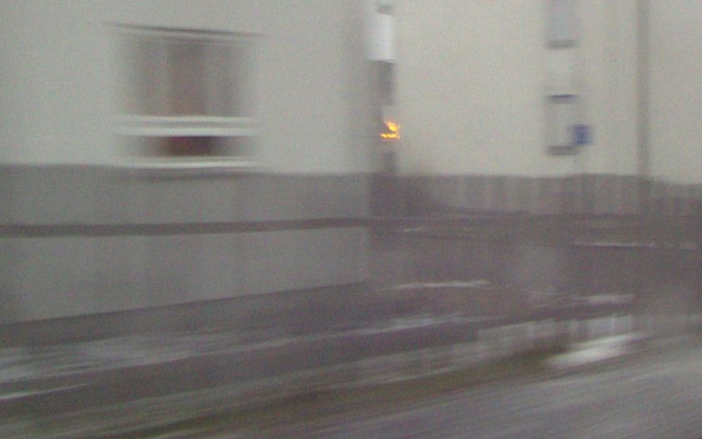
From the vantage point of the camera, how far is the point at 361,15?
25.3 ft

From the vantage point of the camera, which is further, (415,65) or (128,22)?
(415,65)

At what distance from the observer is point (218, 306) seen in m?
7.27

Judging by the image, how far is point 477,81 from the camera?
2459 centimetres

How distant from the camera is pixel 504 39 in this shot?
23.6 m

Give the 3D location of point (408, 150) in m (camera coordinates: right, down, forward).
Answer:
(1.90, -2.16, 27.24)

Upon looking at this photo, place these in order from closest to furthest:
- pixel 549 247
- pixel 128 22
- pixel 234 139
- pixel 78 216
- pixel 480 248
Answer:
1. pixel 78 216
2. pixel 480 248
3. pixel 549 247
4. pixel 128 22
5. pixel 234 139

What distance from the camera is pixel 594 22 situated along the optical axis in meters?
21.1

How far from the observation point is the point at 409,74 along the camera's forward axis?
26.9 meters

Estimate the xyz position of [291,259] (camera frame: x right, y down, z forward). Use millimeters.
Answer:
(-315, 211, 4756)

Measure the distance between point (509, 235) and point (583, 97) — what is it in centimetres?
1693

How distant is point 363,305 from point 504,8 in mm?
18092

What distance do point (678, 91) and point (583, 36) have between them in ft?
9.16

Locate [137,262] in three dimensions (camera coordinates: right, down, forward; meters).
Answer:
(-1.03, 0.20, 4.26)

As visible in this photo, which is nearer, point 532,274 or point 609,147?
point 532,274

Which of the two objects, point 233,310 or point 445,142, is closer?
point 233,310

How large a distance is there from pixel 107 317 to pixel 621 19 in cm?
1749

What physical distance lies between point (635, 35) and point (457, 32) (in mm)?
5671

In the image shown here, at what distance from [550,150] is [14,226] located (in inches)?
788

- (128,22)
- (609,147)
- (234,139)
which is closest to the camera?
(128,22)

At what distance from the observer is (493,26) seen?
78.4 feet

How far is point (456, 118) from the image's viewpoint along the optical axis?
25.4 metres

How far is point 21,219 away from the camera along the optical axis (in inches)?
156
